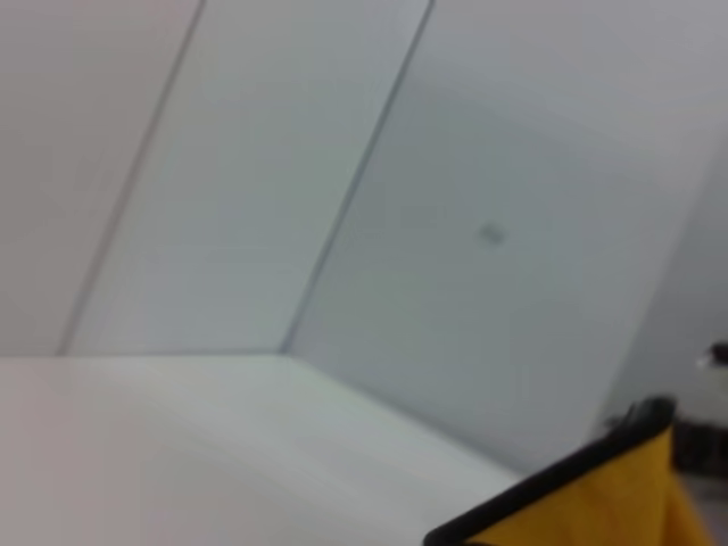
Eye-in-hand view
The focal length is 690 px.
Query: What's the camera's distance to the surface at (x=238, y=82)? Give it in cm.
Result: ~71.3 cm
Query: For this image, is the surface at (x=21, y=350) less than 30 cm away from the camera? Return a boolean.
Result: False
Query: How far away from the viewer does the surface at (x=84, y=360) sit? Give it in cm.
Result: ~69.6 cm
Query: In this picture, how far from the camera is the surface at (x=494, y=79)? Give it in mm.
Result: ~962 mm
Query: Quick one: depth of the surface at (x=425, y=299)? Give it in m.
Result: ~0.995 m
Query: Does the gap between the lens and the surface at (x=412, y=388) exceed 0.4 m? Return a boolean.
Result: True
